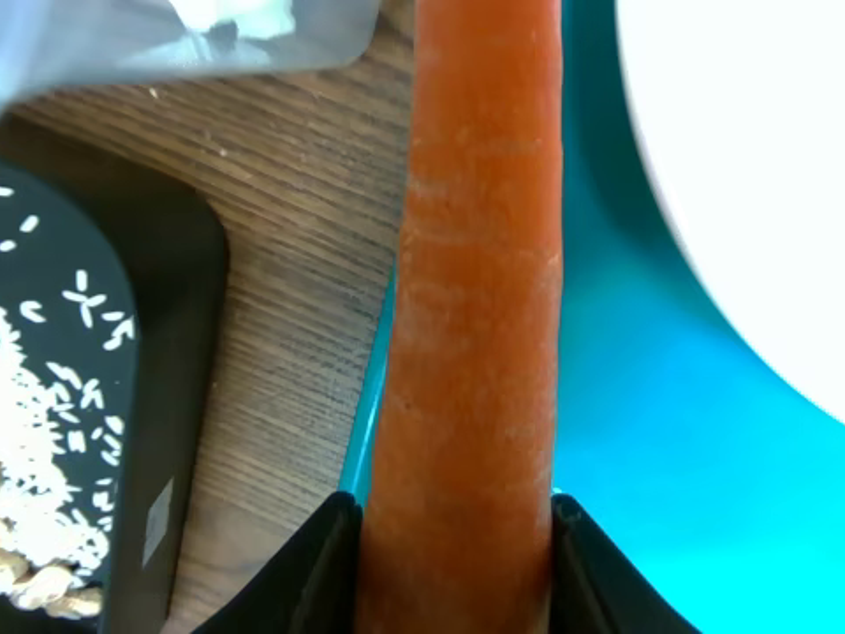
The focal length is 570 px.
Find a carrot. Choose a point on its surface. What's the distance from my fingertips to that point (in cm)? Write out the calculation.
Where the fingertips would meet: pixel (445, 521), depth ≈ 9.5 cm
Carrot: pixel (455, 548), depth ≈ 7.4 cm
Forward = object depth - fingertip depth = 7.4 - 9.5 = -2.1 cm
Right of the fingertips ≈ 0.2 cm
Down from the fingertips ≈ -0.4 cm
Distance = sqrt(forward^2 + right^2 + down^2) = sqrt((-2.1)^2 + 0.2^2 + (-0.4)^2) = 2.1 cm
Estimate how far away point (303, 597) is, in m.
0.062
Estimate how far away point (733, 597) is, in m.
0.147
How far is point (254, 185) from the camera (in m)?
0.137
